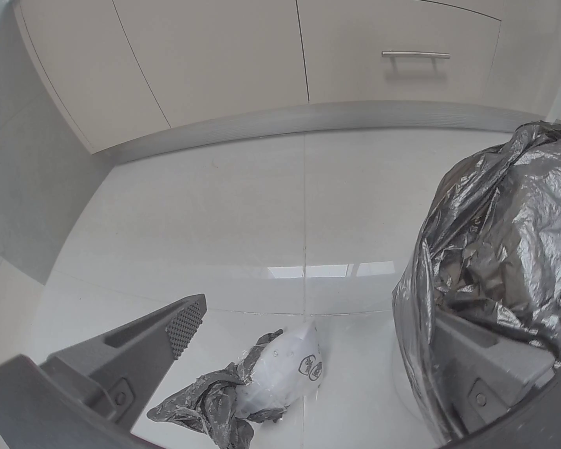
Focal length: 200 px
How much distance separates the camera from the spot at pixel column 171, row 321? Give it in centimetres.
7.2 centimetres
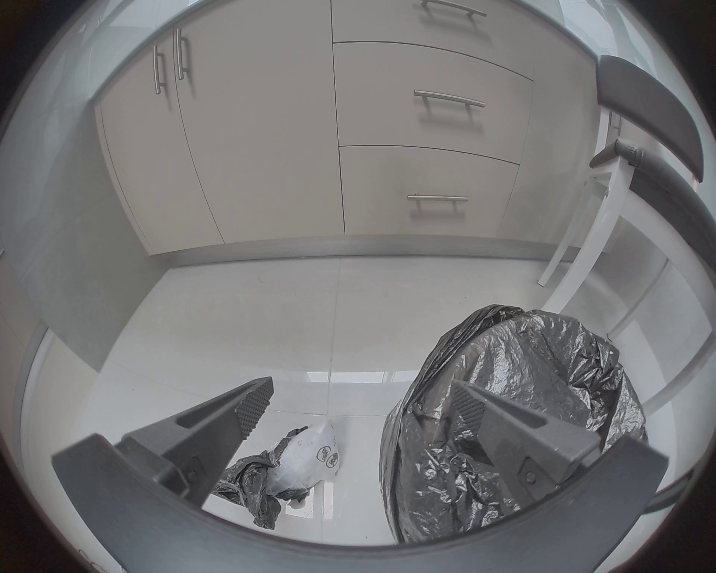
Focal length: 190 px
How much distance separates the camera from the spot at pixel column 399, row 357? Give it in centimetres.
37.7 centimetres
